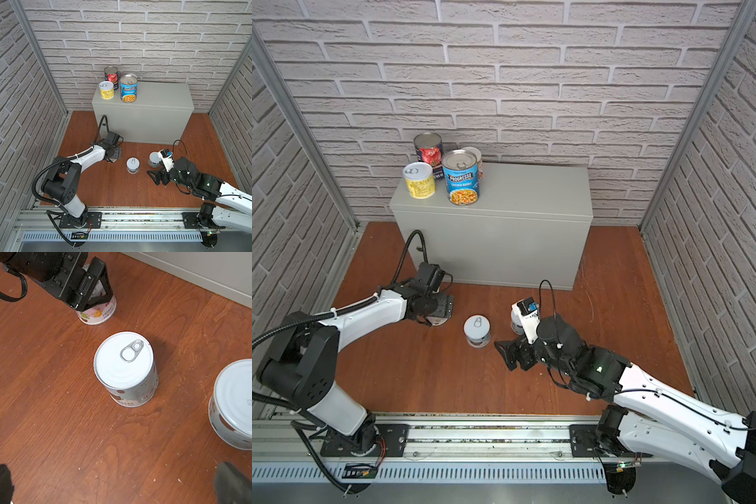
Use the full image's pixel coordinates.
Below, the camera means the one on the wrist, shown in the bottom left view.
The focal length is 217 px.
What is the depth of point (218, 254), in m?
0.296
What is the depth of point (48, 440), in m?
0.310
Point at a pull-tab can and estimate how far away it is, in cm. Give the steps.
Position in the image: (125, 369)
Edge pixels: (96, 376), (155, 363)
Apparent size = sqrt((155 - 96)**2 + (376 - 363)**2) = 60 px
Actual size ~ 7.2 cm
Distance from the camera = focal length * actual size / apparent size = 217 * 7.2 / 60 = 26.0 cm
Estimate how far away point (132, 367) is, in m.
0.260
